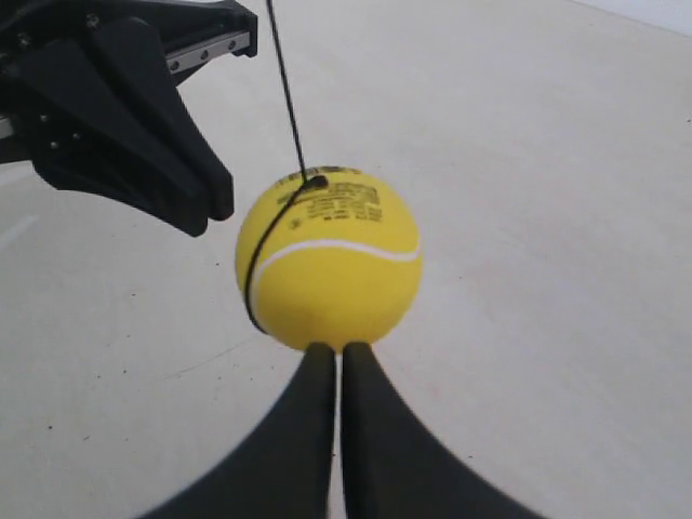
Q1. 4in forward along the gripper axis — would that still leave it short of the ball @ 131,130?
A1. no

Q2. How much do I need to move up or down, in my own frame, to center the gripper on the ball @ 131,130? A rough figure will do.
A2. 2in up

